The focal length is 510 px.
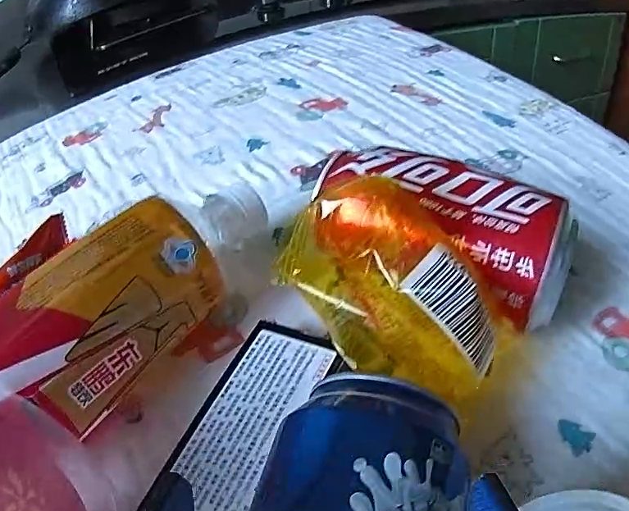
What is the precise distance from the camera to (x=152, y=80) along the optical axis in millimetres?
503

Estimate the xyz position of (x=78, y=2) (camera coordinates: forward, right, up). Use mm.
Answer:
(636, -348, 396)

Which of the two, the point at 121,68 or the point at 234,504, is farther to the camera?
the point at 121,68

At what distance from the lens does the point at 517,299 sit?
19.1 centimetres

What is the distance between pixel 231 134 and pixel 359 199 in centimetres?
23.6

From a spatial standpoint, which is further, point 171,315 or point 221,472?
point 171,315

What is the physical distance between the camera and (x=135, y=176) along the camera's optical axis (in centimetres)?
35.8

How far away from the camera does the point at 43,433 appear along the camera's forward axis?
6.19 inches

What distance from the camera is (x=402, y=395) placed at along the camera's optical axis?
14.1 centimetres

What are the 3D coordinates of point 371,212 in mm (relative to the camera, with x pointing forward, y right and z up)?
(176, 20, 15)

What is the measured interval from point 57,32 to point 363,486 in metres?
0.791

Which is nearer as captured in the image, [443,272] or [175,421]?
[443,272]

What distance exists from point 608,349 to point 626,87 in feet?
3.681

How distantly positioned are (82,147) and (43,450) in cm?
32.8

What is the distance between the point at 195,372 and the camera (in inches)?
8.91

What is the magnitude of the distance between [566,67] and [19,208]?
98.5 centimetres

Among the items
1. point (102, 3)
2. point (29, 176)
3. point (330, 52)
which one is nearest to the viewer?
point (29, 176)

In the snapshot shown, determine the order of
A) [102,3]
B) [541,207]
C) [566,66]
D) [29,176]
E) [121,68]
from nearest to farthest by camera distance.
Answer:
[541,207], [29,176], [121,68], [102,3], [566,66]

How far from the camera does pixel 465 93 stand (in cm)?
41.5

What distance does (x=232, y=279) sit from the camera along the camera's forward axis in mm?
268

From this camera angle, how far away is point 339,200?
0.584 feet

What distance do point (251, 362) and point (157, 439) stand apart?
5.5 centimetres

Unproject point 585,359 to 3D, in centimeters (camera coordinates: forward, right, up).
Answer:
(21.1, 12.8, -4.5)
